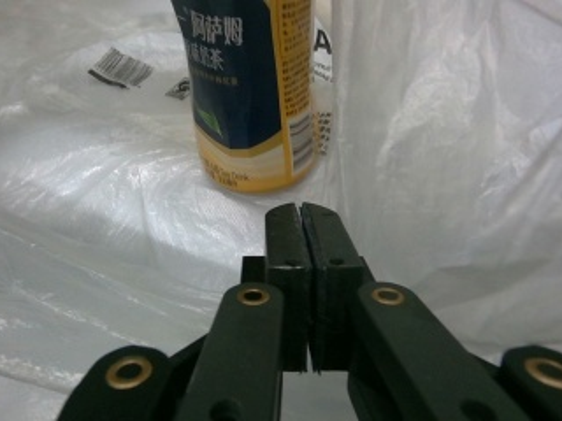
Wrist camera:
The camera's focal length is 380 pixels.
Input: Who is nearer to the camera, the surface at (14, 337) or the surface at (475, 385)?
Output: surface at (475, 385)
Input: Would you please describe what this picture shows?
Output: A black gripper with closed jaws points toward a yellow and dark blue drink bottle resting on crinkled, translucent plastic sheeting.
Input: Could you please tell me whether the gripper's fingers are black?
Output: Yes, the gripper's fingers are black.
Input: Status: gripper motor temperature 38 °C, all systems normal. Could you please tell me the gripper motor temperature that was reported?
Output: The reported gripper motor temperature is 38 °C.
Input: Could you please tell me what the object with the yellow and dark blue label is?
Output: It is a bottle of milk tea with Chinese writing on its label.
